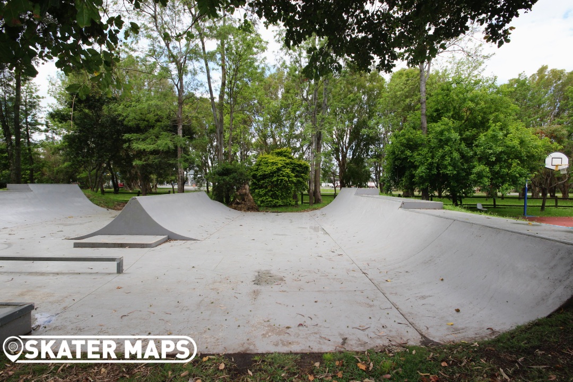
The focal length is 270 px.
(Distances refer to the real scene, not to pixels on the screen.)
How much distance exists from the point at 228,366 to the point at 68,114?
2377cm

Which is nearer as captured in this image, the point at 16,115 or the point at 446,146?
the point at 446,146

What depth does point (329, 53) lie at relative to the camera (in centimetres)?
423

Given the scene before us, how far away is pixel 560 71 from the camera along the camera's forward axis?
24.1 meters

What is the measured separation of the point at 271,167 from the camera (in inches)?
615

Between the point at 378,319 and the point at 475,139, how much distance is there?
14.3 meters

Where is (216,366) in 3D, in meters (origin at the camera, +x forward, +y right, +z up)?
(2.16, -0.57, -1.42)

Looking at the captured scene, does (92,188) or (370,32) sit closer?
(370,32)

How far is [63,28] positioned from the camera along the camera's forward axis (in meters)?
2.54

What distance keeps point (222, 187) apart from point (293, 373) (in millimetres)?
14407

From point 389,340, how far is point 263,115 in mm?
21927

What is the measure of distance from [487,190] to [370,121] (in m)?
9.17

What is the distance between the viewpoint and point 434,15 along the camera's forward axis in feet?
12.2

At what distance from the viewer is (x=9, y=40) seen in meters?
2.34

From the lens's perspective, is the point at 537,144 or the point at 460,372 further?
the point at 537,144

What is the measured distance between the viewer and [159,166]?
20203 millimetres

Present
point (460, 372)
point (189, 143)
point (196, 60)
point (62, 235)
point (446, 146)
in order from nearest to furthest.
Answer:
1. point (460, 372)
2. point (62, 235)
3. point (446, 146)
4. point (196, 60)
5. point (189, 143)

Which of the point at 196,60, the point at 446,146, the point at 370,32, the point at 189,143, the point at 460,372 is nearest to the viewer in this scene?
the point at 460,372

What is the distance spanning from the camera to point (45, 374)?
2031 mm

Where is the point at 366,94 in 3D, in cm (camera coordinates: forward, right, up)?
(2597, 777, 936)

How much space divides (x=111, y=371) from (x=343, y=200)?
12.5m

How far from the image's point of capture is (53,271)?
15.1ft

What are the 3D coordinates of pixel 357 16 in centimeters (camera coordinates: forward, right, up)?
(400, 105, 259)
